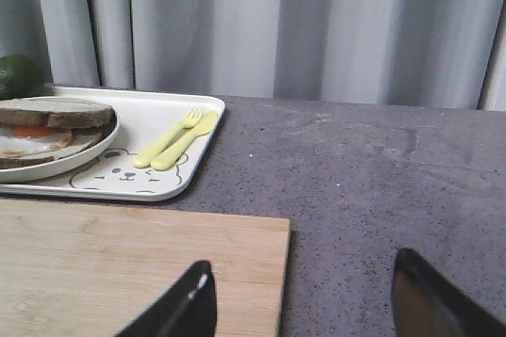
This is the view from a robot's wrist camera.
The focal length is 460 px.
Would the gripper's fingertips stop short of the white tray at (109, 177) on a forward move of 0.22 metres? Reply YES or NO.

YES.

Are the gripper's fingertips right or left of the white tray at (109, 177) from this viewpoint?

Right.

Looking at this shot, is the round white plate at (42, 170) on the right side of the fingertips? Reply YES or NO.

NO.

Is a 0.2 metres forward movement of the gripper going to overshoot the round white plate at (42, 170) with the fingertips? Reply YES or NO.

NO.

